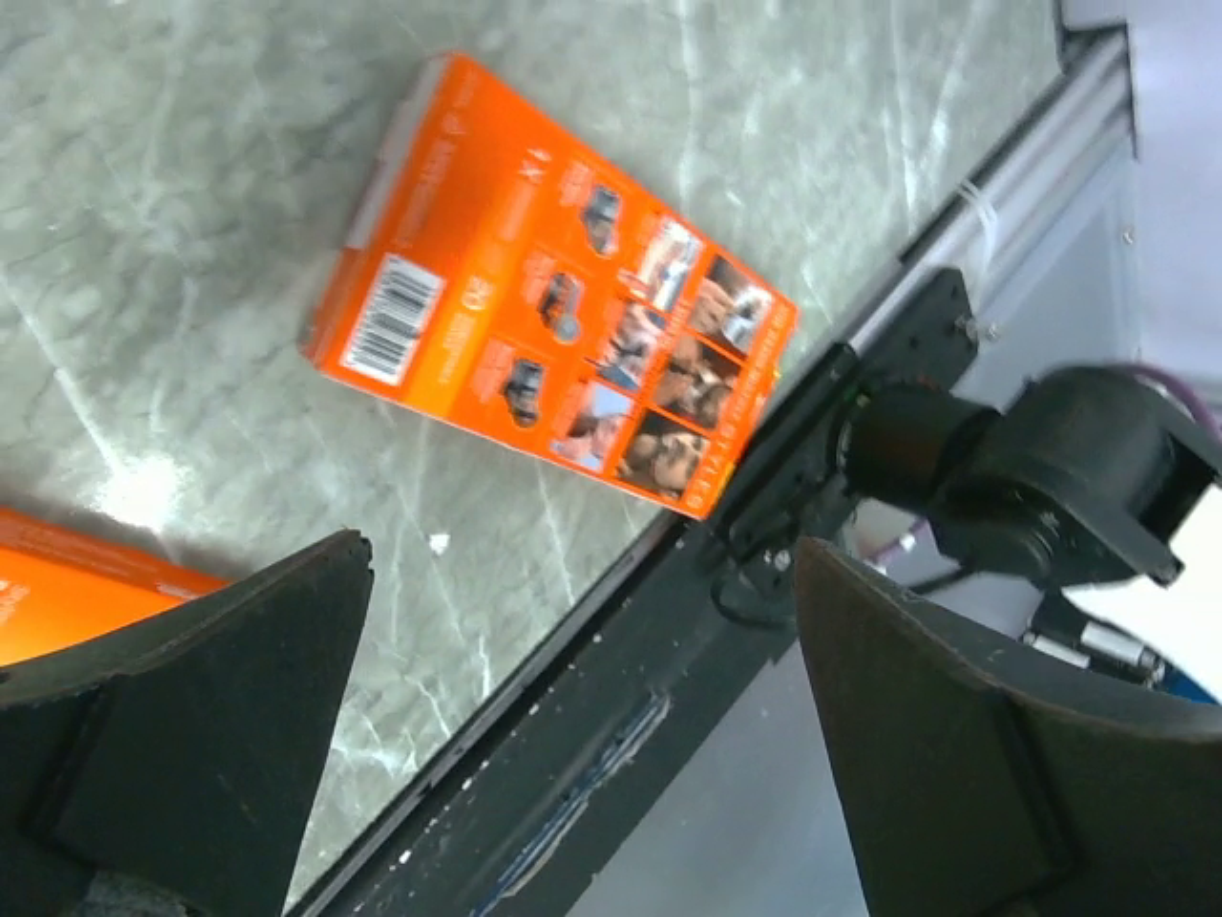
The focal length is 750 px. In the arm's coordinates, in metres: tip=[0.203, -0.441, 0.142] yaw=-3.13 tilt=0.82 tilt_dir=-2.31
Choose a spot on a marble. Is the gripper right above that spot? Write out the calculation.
Marble: at (188, 142)
Where the gripper would land: (364, 416)
Offset right in the picture ~ -0.042 m
Offset up in the picture ~ 0.081 m
Picture right, in the arm's axes = (cos(yaw), sin(yaw)) = (cos(-3.13), sin(-3.13)) = (-1.000, -0.012)
Picture up, in the arm's axes = (-sin(yaw), cos(yaw)) = (0.012, -1.000)
Move = offset right * picture right + offset up * picture up = -0.042 * (-1.000, -0.012) + 0.081 * (0.012, -1.000) = (0.043, -0.080) m
Target = tip + move = (0.203, -0.441) + (0.043, -0.080) = (0.246, -0.521) m
Distance to move = sqrt(0.043**2 + (-0.080)**2) = 0.091 m
Lined up (within 0.02 m)? 0.091 >= 0.02, so no
